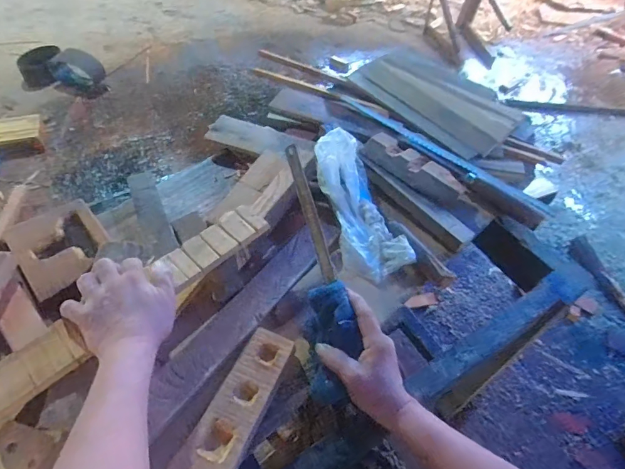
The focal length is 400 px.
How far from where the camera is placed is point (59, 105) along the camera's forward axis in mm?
2012

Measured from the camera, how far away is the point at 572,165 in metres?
1.91

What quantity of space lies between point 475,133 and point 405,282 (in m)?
0.35

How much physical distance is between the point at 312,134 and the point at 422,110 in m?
0.24

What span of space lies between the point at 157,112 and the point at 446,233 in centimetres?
180.1

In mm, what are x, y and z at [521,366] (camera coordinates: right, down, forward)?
(638, 403, 1195)

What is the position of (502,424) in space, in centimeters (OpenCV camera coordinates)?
(53.5, 53.6, 110.3)

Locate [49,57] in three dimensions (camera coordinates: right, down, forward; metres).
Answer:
(-1.311, -0.883, 2.073)

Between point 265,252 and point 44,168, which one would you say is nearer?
point 265,252

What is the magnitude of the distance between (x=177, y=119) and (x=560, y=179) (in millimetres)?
1805

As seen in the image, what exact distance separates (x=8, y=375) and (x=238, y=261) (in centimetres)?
25.7

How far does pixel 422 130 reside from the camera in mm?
740

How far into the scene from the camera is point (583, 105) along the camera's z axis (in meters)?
2.33

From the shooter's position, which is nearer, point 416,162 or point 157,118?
point 416,162

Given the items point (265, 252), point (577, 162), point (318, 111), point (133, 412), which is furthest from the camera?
point (577, 162)

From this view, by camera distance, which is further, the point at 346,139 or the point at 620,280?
the point at 620,280

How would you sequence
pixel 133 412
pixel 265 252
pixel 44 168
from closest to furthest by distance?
1. pixel 133 412
2. pixel 265 252
3. pixel 44 168

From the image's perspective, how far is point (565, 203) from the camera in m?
1.70

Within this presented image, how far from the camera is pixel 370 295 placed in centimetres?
55.7

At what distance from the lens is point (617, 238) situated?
1.61 meters

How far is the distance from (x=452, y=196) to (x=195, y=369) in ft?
1.47

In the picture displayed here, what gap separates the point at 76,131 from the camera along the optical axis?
189.9 cm

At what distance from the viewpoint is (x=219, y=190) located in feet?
2.19
